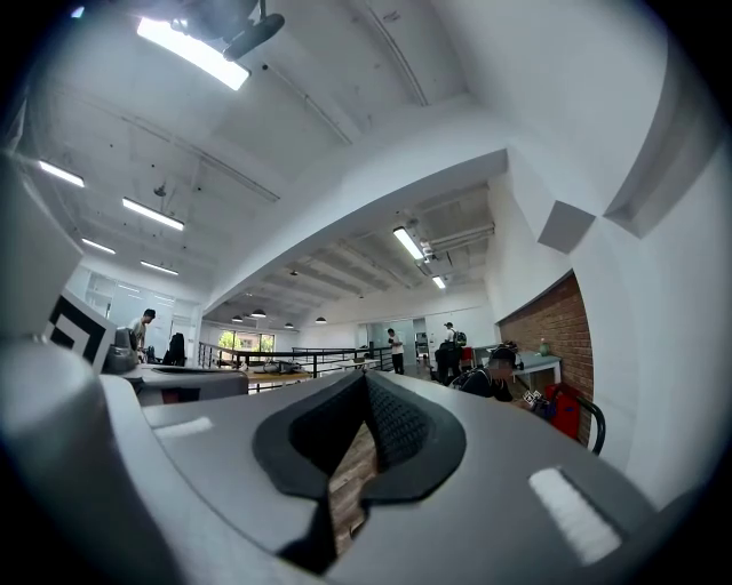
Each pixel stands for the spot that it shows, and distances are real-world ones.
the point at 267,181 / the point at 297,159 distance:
1.35 m
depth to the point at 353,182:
3.22 m
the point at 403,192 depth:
2.53 m
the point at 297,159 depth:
4.18 m
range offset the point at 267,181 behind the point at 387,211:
1.75 m
